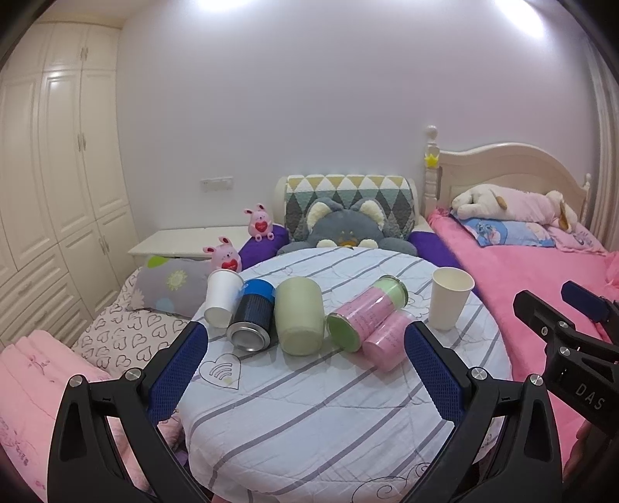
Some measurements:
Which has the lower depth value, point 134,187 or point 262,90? point 262,90
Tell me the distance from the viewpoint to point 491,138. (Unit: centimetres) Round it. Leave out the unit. 96
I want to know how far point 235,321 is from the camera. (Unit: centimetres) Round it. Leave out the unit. 31
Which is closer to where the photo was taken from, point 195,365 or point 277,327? point 195,365
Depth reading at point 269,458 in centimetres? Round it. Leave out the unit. 18
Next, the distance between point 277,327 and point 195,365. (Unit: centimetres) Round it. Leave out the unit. 23
